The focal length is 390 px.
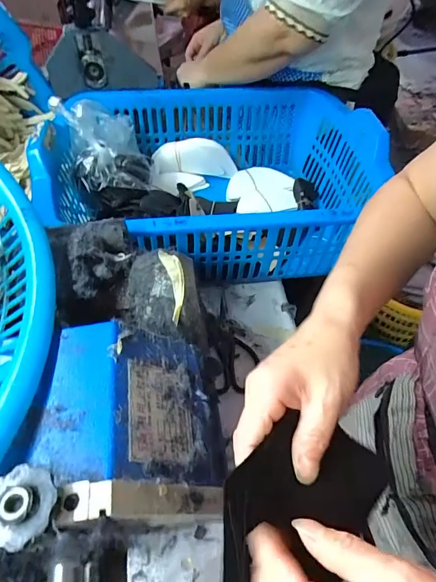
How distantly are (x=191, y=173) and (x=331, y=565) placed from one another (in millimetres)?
748

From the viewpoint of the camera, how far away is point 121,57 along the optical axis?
698 millimetres

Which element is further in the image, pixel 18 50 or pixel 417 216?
pixel 18 50

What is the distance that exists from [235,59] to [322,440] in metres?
0.681

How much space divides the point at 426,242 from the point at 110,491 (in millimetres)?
322

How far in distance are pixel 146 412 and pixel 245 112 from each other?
2.149ft

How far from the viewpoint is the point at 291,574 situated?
0.187m

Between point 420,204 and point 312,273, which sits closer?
point 420,204

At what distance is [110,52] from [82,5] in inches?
3.10

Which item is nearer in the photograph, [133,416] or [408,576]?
[408,576]

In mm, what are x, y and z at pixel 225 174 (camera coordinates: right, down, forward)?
(17, -252, 844)

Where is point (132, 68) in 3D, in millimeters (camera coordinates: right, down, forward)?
(-155, -404, 711)

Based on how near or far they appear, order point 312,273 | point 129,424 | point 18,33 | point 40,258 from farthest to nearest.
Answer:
point 18,33 → point 312,273 → point 40,258 → point 129,424

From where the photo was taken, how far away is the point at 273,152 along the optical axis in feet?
2.730

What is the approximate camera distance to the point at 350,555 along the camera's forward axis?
195mm

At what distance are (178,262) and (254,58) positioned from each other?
43.6 cm

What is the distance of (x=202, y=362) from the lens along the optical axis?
16.70 inches

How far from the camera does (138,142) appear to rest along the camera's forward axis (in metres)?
0.792

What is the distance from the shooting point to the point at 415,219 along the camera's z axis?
33.4 cm

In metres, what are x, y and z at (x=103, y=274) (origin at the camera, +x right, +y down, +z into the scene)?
(-0.119, -0.018, 0.407)

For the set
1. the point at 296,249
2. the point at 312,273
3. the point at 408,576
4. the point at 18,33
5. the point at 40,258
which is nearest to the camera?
the point at 408,576

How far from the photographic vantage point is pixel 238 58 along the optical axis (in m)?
0.690

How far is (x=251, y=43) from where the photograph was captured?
64.1cm
